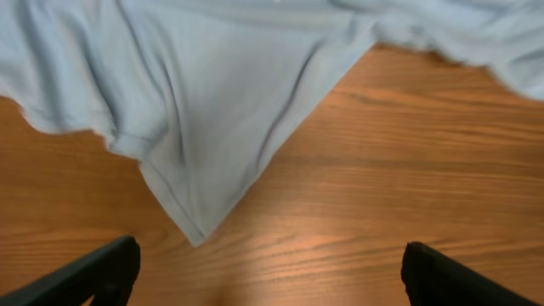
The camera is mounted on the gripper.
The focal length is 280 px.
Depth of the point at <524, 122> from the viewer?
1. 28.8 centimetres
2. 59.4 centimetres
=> 1.
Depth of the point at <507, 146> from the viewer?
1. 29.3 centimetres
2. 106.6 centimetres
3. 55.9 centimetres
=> 1.
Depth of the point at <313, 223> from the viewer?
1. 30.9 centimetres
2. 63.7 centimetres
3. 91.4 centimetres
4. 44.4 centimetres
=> 1.
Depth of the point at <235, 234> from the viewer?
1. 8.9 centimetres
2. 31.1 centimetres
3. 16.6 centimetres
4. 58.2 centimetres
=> 2.
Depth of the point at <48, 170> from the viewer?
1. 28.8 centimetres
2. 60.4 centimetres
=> 1.
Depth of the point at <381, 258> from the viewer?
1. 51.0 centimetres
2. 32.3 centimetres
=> 2.
